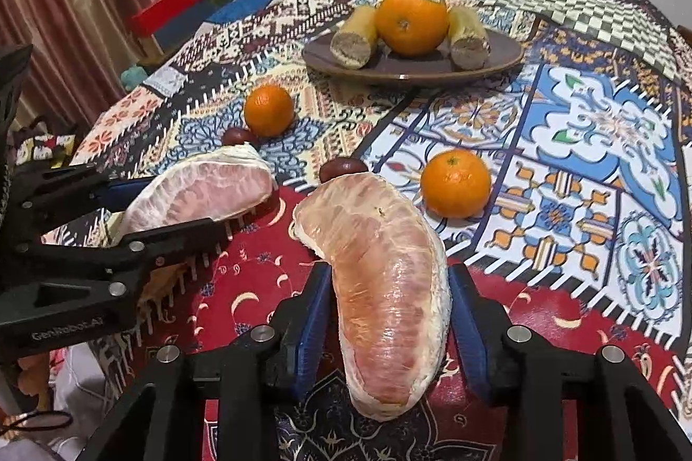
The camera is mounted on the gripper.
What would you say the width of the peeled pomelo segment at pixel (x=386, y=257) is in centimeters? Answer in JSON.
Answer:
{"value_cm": 3.9}
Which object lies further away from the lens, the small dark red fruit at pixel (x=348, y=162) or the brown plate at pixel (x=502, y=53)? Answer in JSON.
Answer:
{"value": "brown plate"}
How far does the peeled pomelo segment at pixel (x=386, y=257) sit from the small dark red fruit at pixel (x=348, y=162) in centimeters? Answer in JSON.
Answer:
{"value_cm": 7.6}
